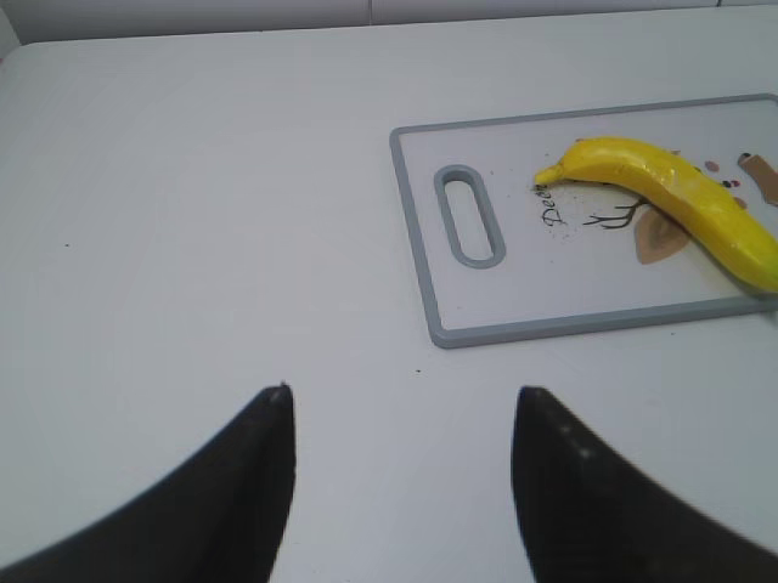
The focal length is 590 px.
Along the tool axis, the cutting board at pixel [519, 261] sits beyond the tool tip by 31 cm.
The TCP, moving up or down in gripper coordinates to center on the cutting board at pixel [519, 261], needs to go 7 cm down.
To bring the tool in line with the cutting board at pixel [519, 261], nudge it right.
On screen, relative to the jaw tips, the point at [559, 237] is higher.
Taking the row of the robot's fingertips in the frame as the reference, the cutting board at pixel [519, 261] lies above it.
